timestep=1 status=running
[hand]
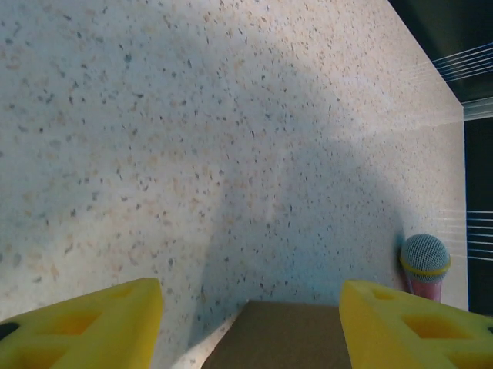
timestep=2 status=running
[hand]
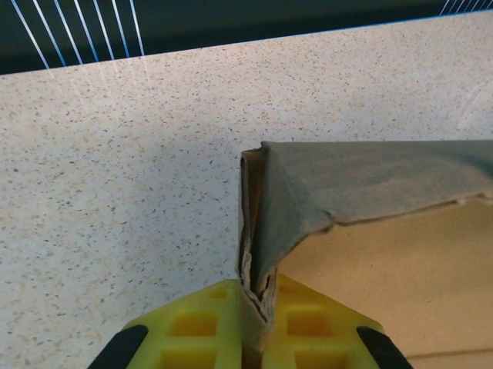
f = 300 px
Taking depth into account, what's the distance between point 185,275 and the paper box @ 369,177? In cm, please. 17.7 cm.
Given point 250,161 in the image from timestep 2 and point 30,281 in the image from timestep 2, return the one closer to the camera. Point 250,161 in the image from timestep 2.
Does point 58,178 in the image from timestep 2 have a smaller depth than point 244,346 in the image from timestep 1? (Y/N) N.
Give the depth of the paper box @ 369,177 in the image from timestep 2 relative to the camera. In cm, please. 6.9 cm.
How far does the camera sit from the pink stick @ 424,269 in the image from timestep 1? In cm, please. 34.2 cm.
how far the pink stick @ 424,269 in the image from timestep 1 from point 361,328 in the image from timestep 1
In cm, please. 32.2 cm.
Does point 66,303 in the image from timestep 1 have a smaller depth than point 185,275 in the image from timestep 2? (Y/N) Y.
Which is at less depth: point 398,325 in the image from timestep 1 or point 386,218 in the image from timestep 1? Point 398,325 in the image from timestep 1.
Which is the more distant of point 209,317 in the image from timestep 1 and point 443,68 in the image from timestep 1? Point 443,68 in the image from timestep 1.
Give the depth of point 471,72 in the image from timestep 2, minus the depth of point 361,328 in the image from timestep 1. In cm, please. 32.0 cm.
